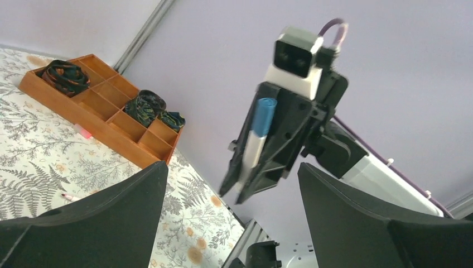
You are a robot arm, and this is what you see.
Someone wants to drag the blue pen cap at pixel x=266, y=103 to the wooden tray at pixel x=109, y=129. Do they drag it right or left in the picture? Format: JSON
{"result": "left"}

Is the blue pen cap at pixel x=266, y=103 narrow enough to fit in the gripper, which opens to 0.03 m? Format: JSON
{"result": true}

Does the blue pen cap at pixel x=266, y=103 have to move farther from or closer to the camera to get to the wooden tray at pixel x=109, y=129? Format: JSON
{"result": "farther"}

